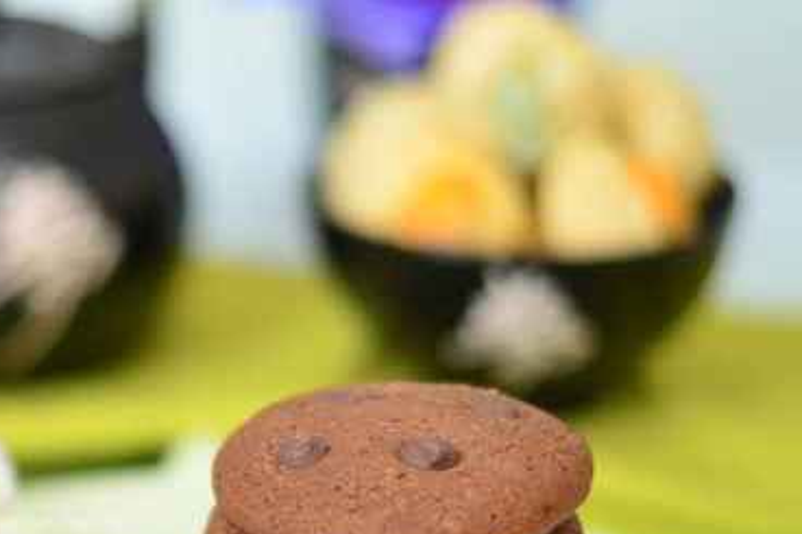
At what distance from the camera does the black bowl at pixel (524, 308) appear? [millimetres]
The depth is 802 mm.
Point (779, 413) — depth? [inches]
About 33.0 in.
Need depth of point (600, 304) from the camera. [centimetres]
Around 80.2 cm.
